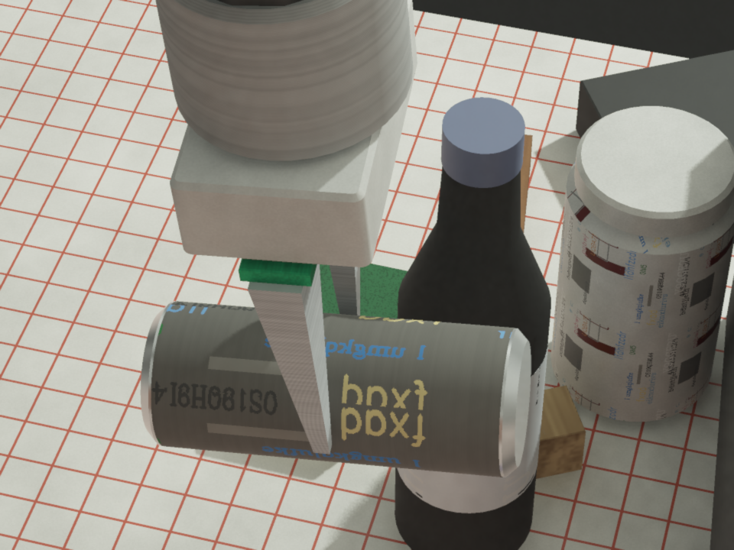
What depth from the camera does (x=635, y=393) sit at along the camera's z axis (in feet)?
3.250

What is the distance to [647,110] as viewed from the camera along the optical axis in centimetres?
95.6

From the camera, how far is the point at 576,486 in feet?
3.239

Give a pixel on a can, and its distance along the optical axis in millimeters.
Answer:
[372,390], 778 millimeters

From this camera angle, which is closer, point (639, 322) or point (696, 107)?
point (639, 322)

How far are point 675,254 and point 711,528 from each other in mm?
128

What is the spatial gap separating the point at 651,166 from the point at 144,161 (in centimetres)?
30.2

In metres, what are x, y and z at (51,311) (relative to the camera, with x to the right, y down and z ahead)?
(-0.149, 0.017, 1.059)

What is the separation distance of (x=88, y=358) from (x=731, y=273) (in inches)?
12.13

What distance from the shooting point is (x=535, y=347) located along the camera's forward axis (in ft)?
2.849

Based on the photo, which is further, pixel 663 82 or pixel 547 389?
pixel 663 82

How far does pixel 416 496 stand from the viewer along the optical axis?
3.066ft

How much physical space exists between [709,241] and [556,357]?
113 millimetres

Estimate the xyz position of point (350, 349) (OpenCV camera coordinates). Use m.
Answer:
(-0.006, 0.026, 0.784)

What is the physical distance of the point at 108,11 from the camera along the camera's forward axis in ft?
3.961

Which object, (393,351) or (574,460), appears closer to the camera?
(393,351)

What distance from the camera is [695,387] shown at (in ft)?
3.291

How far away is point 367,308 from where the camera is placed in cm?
102.3
